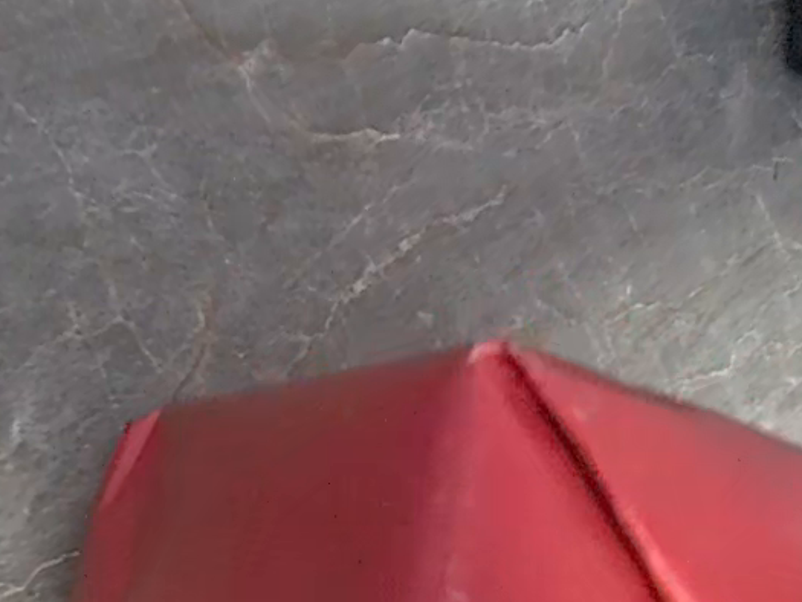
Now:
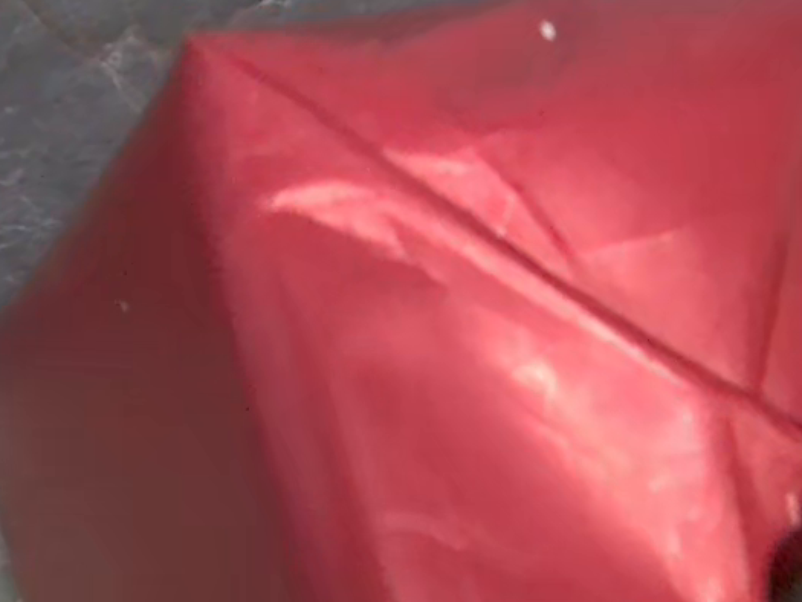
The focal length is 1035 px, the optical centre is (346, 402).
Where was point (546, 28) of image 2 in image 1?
moved
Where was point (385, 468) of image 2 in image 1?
moved
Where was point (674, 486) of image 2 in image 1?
moved
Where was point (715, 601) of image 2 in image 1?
moved
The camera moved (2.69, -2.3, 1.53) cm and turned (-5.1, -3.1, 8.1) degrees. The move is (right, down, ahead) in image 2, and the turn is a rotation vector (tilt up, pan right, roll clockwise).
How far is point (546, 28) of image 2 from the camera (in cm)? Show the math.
Match in image 1: it moved, so can't triangulate
Estimated depth: about 10.2 cm
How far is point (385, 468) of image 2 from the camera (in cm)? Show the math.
Match in image 1: it moved, so can't triangulate
Estimated depth: about 8.9 cm
